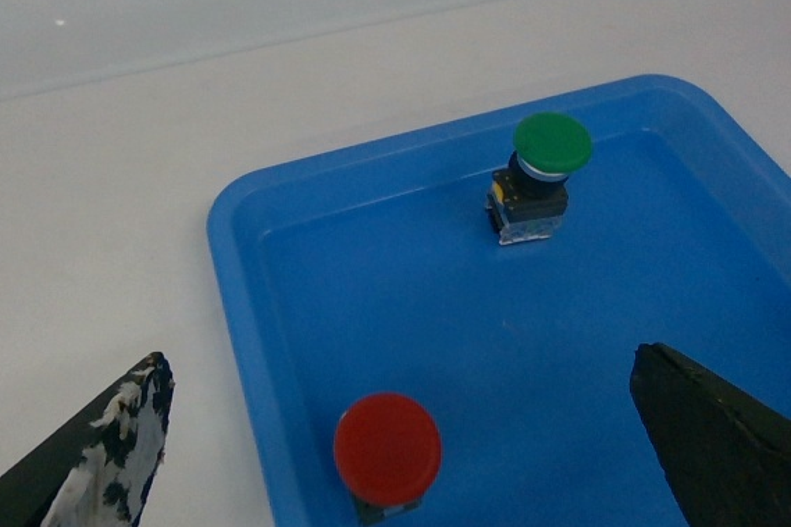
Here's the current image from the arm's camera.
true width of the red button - 3.8 centimeters
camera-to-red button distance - 19.9 centimeters
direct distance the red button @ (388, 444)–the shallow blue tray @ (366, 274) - 13.4 centimeters
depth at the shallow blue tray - 32.1 centimeters
